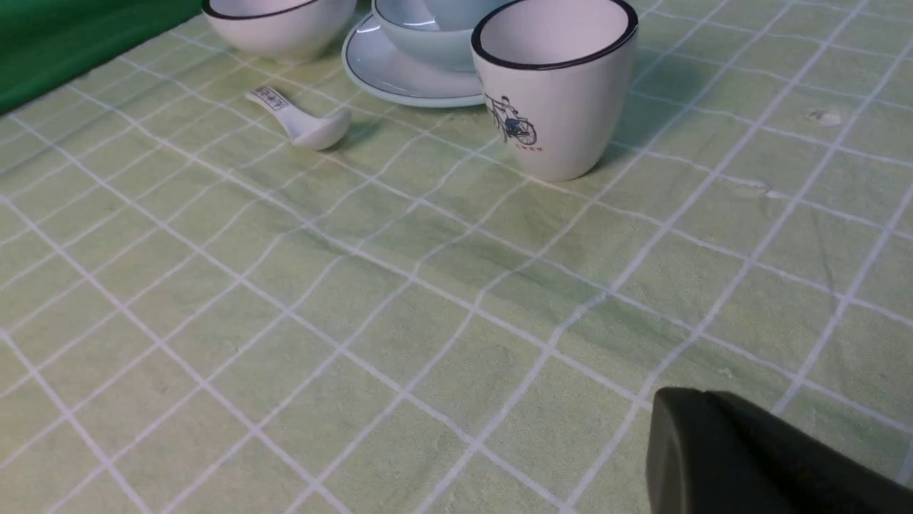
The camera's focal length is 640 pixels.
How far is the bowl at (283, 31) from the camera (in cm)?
43.5
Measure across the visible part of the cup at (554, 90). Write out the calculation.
True size ~ 6.6 cm
Edges: (483, 90), (626, 90)
Apparent size = 626 - 483 = 143 px
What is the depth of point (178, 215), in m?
0.38
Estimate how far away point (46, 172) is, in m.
0.43
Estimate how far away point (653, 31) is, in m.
0.44
